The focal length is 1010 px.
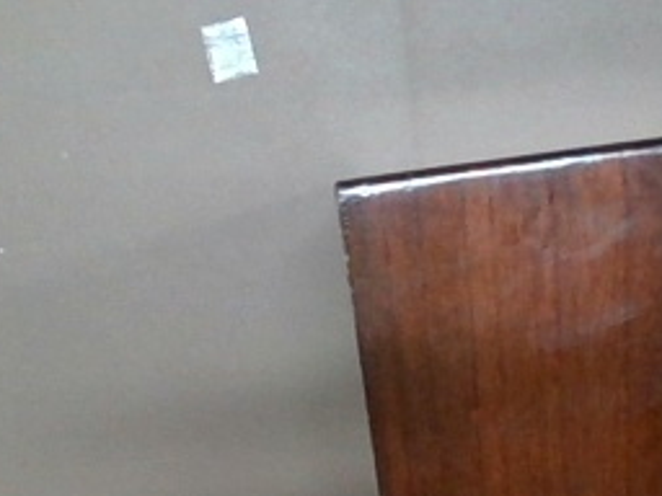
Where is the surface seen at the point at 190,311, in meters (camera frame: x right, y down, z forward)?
(-0.078, 0.036, 0.563)

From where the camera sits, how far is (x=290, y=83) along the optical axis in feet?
1.806

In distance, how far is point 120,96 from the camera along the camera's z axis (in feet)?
1.827

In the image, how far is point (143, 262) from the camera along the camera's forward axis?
1.846 feet

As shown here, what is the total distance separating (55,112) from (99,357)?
13.5 cm

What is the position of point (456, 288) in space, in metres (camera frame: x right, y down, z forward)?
(0.043, 0.014, 0.342)

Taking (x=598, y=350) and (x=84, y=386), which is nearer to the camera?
(x=598, y=350)

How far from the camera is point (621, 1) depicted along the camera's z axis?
1.759ft

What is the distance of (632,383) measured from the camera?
1.116 ft

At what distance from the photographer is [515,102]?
543 millimetres

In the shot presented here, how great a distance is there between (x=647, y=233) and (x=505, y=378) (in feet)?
0.225

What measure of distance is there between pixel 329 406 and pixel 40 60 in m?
0.243

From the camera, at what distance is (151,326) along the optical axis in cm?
56.5

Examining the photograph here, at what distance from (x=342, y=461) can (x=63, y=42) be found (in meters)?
0.273

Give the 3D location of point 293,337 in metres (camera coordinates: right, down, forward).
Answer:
(-0.021, 0.051, 0.561)

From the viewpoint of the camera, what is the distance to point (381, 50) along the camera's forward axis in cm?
54.6

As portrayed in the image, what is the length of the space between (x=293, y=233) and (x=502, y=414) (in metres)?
0.236

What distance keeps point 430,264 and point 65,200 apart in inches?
11.24

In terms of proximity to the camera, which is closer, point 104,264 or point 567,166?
point 567,166

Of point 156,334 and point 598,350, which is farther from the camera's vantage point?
point 156,334

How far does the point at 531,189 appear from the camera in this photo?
338mm
